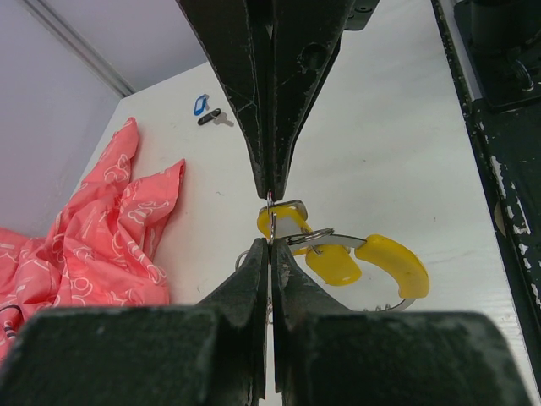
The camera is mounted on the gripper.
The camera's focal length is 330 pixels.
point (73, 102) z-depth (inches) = 28.9
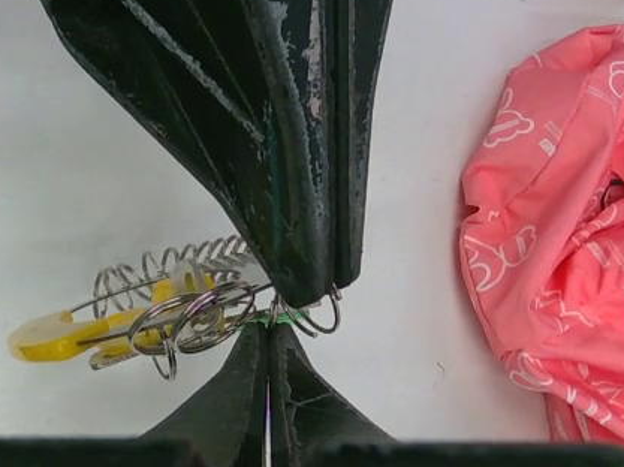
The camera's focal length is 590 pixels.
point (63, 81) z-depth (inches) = 10.8
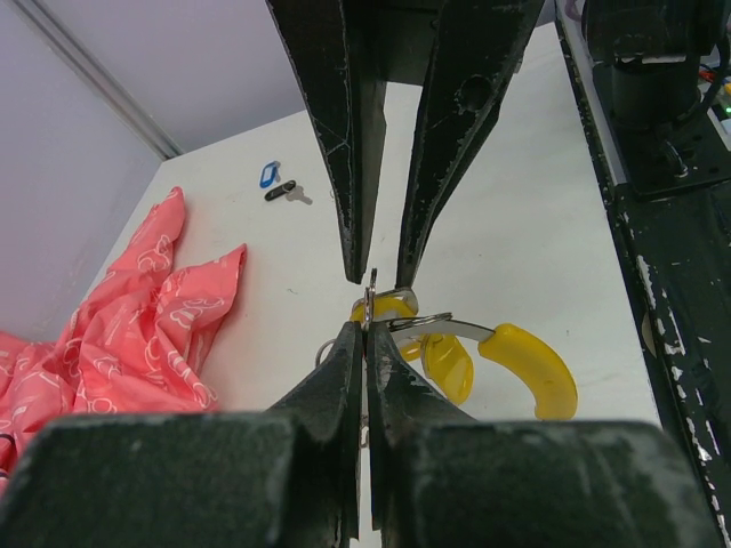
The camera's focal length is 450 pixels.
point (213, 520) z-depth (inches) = 1.1
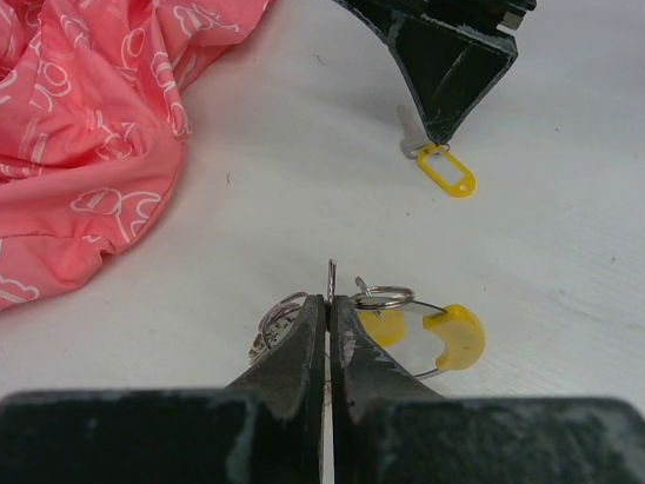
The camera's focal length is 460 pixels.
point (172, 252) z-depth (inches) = 12.7
